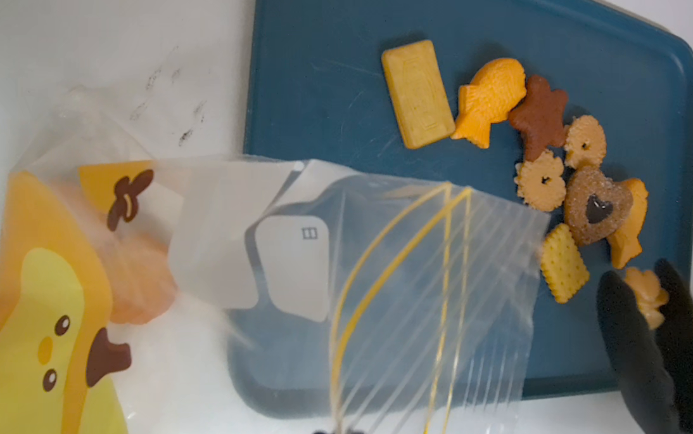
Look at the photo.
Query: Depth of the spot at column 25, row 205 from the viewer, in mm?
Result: I'd say 183 millimeters.
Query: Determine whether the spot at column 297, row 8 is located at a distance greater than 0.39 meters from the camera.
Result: No.
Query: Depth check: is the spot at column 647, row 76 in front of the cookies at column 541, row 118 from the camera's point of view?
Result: No.
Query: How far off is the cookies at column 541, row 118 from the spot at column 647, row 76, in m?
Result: My estimate is 0.14 meters.
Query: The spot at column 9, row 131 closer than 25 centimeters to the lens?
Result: Yes.
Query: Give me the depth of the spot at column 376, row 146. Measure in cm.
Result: 25 centimeters, roughly.
